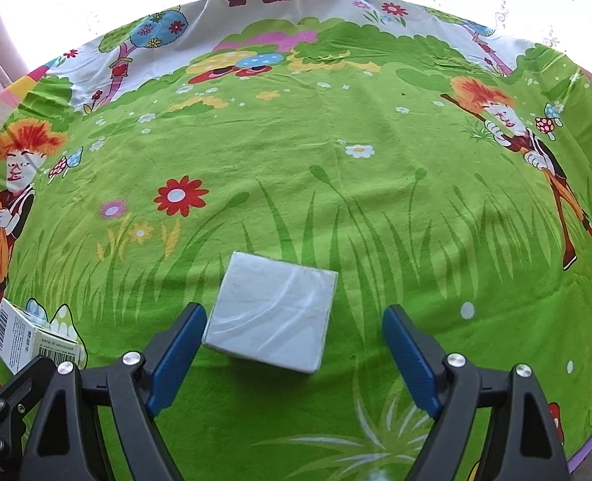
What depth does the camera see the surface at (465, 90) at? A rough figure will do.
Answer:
It's roughly 22 cm from the lens.
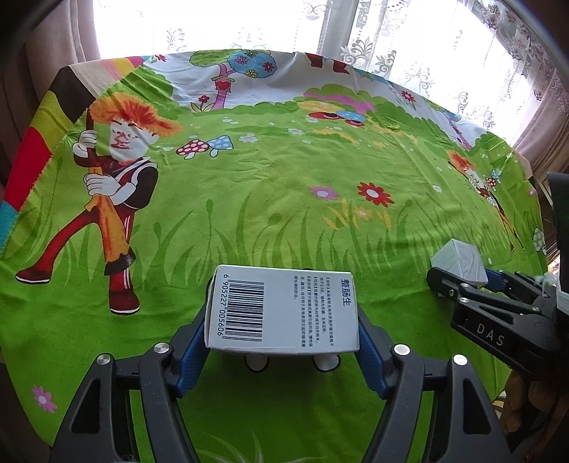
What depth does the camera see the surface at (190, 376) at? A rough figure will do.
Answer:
It's roughly 7 cm from the lens.
